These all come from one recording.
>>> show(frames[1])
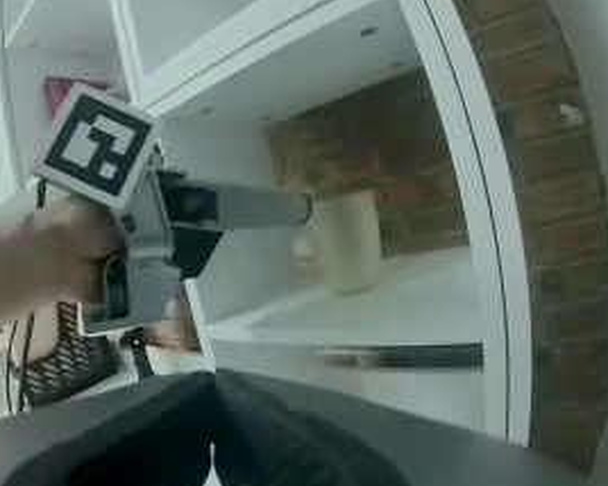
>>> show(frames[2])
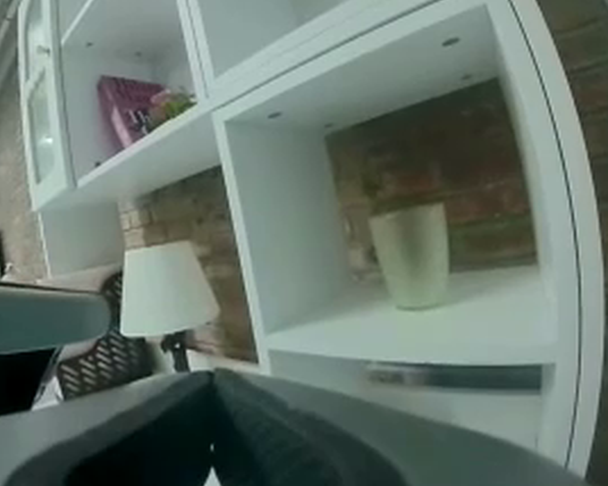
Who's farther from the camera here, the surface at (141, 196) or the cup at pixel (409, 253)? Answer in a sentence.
I'd go with the surface at (141, 196).

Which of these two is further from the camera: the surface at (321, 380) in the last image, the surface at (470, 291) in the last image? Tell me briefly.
The surface at (321, 380) in the last image, by depth.

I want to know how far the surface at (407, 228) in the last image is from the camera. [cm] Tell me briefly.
33.1 centimeters or so.

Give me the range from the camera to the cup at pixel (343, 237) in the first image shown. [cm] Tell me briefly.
Somewhere near 33.9 centimeters.

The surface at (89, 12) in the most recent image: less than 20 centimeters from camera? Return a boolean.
false

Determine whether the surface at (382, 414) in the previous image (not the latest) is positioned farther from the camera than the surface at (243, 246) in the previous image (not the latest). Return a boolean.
false

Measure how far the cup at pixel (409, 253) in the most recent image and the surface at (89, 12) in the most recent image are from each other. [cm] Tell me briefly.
About 66.3 centimeters apart.

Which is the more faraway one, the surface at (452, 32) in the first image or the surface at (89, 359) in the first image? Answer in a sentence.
The farther one is the surface at (89, 359) in the first image.

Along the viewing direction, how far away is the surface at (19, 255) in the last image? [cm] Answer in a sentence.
The camera is 183.9 centimeters from the surface at (19, 255) in the last image.

